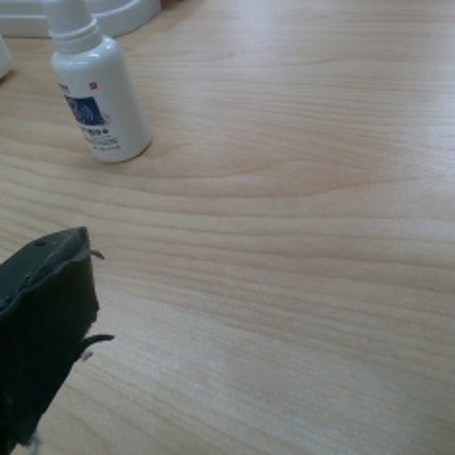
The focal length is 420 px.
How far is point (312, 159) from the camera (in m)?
0.185
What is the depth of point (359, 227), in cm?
15.4
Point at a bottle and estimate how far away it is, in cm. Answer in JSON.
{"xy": [97, 90], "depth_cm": 17.7}
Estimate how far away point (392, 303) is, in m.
0.131
